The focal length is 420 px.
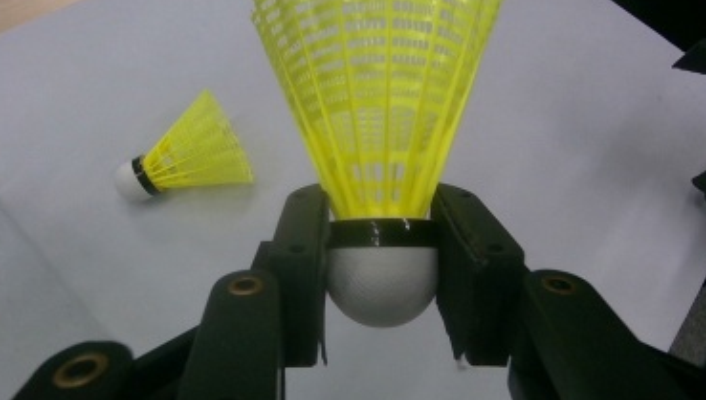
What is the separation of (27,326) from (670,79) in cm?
57.1

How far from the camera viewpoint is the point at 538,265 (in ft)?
1.019

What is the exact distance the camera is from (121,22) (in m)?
0.314

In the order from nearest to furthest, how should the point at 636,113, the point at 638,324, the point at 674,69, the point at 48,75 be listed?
the point at 48,75, the point at 638,324, the point at 636,113, the point at 674,69

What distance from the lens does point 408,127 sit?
7.8 cm

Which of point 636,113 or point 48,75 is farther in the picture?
point 636,113

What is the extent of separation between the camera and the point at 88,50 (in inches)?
11.74

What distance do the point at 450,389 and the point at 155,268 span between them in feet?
0.650

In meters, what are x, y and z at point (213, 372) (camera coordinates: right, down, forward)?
(-0.018, 0.022, 0.053)

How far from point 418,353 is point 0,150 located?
29.9 cm

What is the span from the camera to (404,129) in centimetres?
7.8

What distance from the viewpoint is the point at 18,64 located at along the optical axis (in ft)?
0.927

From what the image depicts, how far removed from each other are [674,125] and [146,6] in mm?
483

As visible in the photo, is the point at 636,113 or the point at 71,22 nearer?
the point at 71,22

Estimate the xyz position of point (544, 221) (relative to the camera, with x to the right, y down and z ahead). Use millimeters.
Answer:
(149, 16, 327)

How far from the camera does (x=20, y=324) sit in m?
0.225

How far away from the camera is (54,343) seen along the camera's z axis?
0.738ft

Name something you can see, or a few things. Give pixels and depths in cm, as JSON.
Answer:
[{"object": "yellow shuttlecock", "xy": [377, 88], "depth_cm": 7.5}]
